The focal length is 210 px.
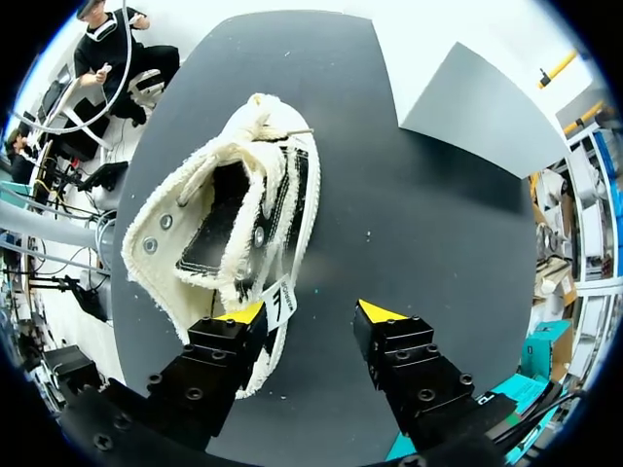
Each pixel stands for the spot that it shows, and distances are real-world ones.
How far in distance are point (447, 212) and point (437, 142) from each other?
0.314 ft

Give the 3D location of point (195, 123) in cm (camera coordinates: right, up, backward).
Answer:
(-14.9, 13.7, -20.3)

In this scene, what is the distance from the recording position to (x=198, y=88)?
8.44 inches

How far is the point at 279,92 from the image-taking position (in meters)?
0.213

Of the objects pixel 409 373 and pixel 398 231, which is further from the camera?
pixel 398 231

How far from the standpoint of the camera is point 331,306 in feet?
0.583

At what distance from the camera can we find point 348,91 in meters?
0.218

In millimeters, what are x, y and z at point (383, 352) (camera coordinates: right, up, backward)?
(28, -49, -69)

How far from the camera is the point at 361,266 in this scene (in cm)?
18.5

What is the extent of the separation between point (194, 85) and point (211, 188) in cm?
23.3

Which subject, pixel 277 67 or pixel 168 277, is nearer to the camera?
pixel 168 277

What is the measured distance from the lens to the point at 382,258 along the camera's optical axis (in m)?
0.187

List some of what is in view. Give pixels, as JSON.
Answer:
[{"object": "shoe", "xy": [229, 219]}]

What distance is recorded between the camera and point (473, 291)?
0.608 feet

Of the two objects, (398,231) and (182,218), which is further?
(398,231)

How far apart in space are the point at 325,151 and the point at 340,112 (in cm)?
6.1

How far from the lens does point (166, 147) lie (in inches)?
7.72

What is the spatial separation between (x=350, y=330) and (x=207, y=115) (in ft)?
0.966
